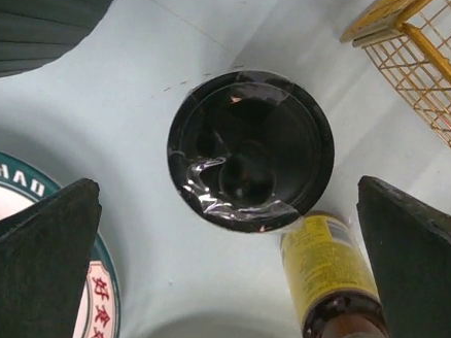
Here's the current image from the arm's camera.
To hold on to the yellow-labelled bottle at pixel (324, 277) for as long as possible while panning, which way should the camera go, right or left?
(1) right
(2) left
1
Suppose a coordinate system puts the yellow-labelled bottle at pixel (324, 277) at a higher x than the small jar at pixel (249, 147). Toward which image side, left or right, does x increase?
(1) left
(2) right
2
